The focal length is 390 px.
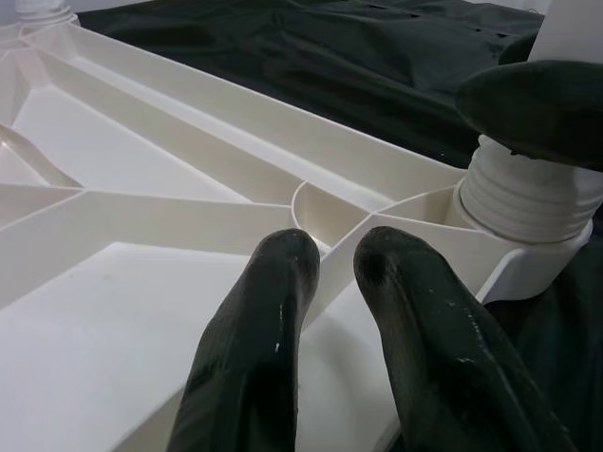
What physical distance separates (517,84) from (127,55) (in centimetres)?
31.0

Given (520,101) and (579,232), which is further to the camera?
(579,232)

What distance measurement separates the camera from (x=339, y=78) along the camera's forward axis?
328 mm

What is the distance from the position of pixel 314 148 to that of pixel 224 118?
80 mm

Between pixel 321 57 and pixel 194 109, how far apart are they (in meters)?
0.140

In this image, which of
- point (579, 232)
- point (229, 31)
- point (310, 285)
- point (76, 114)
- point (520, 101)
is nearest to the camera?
point (310, 285)

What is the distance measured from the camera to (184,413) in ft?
0.188

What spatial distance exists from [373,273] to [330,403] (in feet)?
0.204

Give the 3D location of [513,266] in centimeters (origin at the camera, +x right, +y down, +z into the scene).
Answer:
(8.8, 1.7, 15.8)

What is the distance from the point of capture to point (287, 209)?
7.03 inches

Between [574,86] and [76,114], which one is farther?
[76,114]

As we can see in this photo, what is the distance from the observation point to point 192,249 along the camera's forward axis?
0.627ft

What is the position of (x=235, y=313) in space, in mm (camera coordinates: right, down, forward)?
(-11, 15, 65)

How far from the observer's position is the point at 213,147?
233 mm

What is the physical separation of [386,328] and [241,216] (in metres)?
0.113

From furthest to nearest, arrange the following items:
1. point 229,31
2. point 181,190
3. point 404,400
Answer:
1. point 229,31
2. point 181,190
3. point 404,400

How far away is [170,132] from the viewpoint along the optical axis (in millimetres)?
254

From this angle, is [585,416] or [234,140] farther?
[234,140]

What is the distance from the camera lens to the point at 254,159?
0.212 m

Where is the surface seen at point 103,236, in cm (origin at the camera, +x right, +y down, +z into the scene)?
(-9.8, 0.5, 19.0)

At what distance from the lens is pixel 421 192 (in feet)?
0.682

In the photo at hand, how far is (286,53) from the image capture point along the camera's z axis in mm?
374

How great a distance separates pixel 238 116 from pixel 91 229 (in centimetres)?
12.9
